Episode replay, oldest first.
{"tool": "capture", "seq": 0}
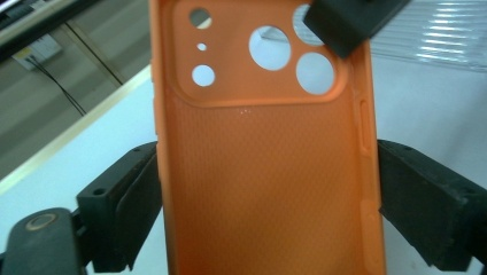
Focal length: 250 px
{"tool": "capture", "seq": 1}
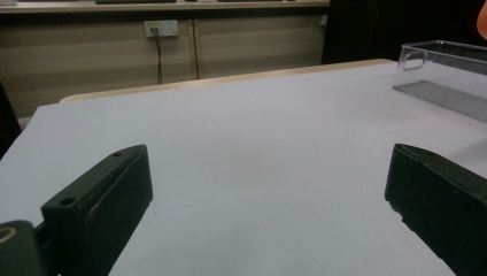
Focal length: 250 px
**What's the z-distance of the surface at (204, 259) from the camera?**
Maybe 0.167 m.

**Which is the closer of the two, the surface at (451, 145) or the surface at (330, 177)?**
That's the surface at (330, 177).

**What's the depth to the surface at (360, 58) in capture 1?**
Estimated at 1.441 m.

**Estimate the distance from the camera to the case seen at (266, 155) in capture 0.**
It's about 0.090 m away.

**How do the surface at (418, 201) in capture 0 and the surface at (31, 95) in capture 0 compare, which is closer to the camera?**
It looks like the surface at (418, 201) in capture 0 is nearer.

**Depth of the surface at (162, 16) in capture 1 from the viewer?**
I'd estimate 1.273 m.

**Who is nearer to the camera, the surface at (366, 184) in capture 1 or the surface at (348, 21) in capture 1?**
Going with the surface at (366, 184) in capture 1.

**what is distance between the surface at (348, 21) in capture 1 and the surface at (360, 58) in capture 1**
About 0.218 m apart.

